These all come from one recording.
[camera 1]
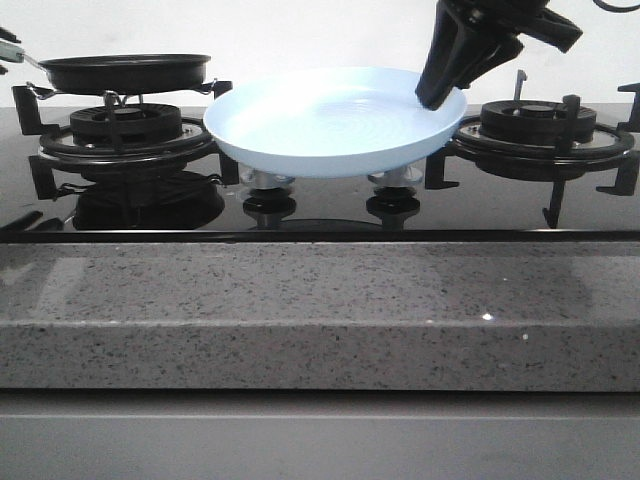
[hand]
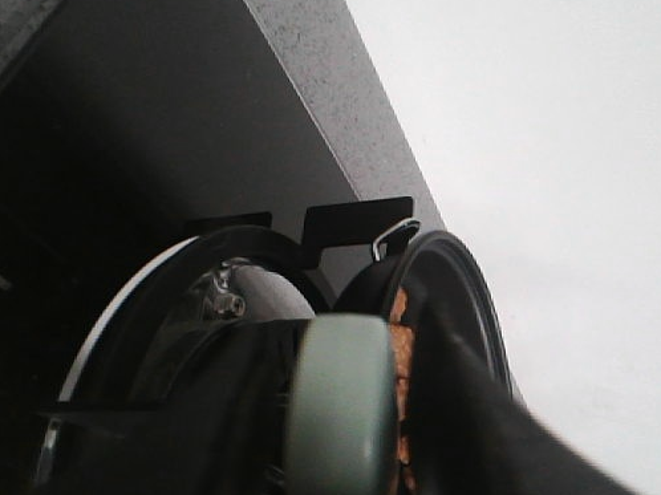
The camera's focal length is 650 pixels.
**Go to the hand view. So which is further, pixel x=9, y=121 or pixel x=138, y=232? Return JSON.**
{"estimate": "pixel x=138, y=232"}

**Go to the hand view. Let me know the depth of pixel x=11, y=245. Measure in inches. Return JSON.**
{"estimate_in": 7.0}

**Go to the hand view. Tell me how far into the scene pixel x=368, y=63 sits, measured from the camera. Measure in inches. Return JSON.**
{"estimate_in": 16.2}

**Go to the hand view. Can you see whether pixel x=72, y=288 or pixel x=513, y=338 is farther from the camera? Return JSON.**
{"estimate": "pixel x=513, y=338"}

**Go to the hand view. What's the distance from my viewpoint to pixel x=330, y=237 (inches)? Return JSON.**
{"estimate_in": 10.5}

